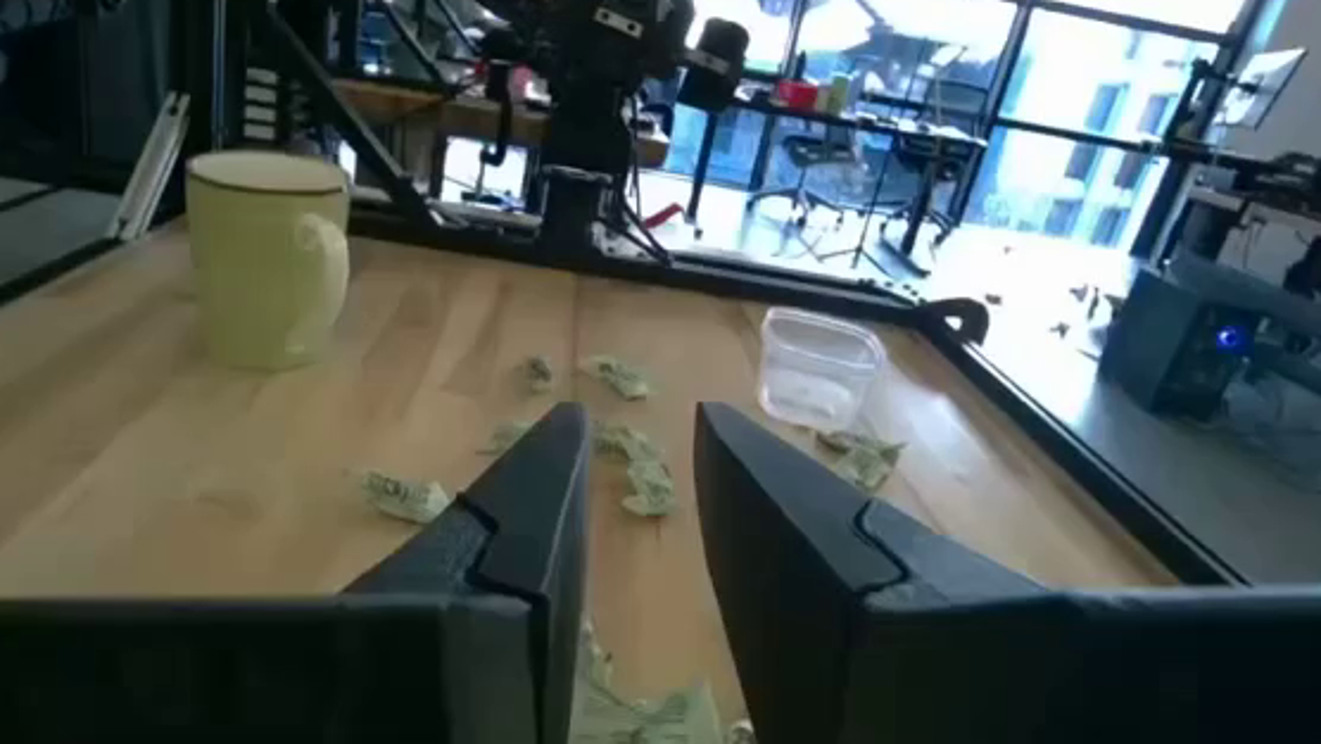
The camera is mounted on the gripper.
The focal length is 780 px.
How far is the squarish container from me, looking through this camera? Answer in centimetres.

52.8 cm

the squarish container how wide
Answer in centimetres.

7.2 cm

